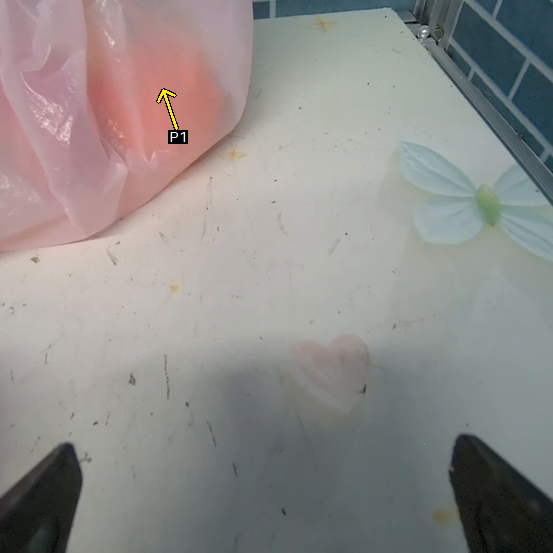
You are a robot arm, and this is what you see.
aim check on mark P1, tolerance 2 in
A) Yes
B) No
B)
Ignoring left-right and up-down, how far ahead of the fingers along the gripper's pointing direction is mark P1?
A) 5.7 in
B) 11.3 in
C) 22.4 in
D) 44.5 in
A)
